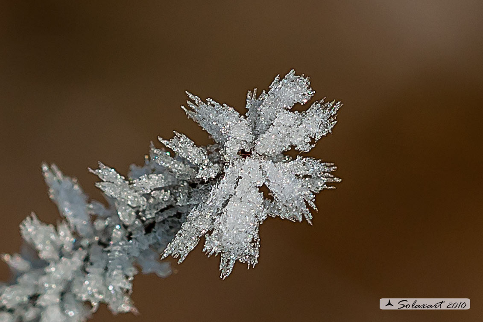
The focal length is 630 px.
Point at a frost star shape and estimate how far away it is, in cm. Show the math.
Position in the image: (253, 168)
Endpoints: (181, 261), (308, 78)
Span in the image = sqrt((308 - 181)^2 + (261 - 78)^2) = 223 px
Actual span: about 1.5 cm
Depth = focal length * actual span / span in the image = 630 * 1.5 / 223 = 4.2 cm
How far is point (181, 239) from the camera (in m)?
0.042
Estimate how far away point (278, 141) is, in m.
0.042
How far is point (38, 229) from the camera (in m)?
0.040
